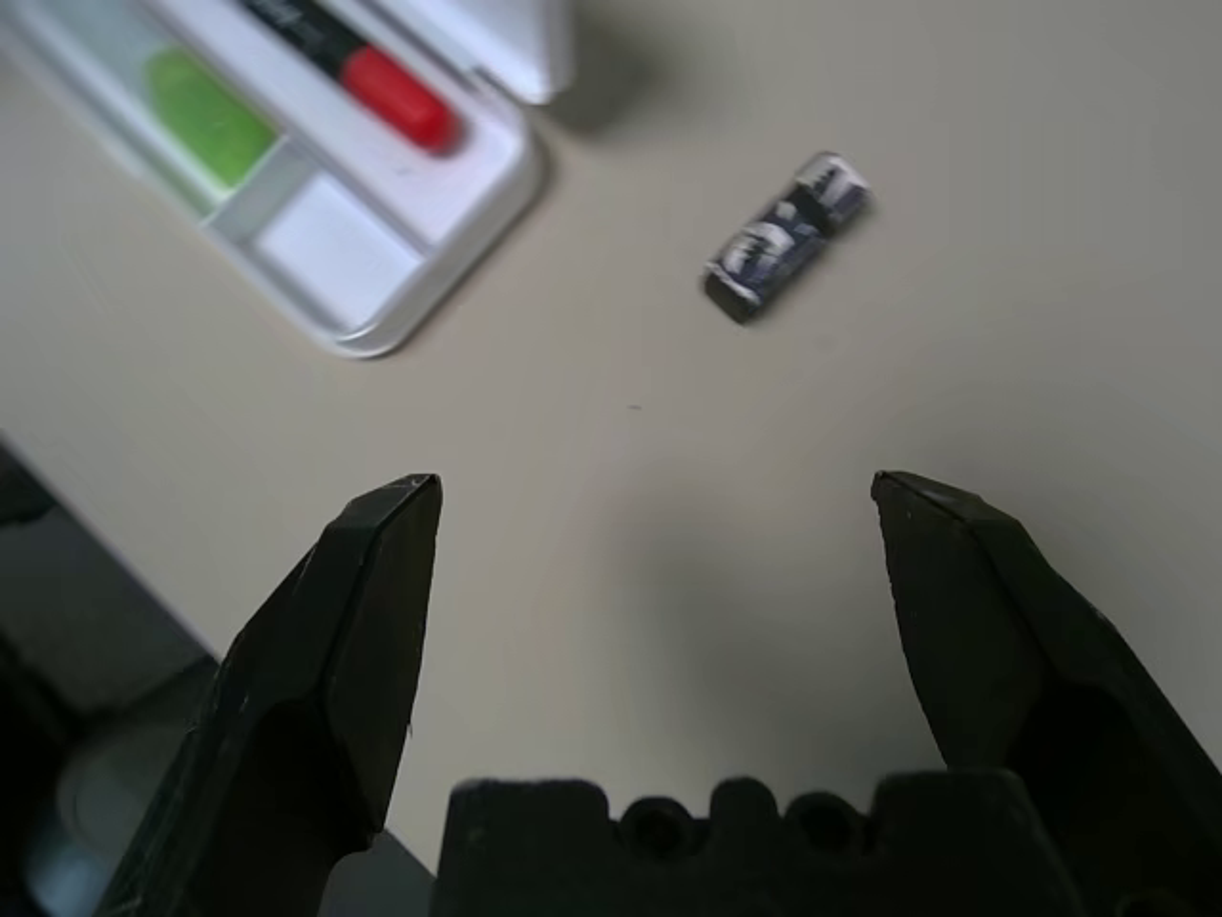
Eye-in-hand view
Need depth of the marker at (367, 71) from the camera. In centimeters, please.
21.7 centimeters
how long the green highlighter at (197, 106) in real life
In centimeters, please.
4.2 centimeters
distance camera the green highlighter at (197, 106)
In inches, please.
8.6 inches
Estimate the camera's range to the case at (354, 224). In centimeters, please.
22.4 centimeters
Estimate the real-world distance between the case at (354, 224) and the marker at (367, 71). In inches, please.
1.7 inches
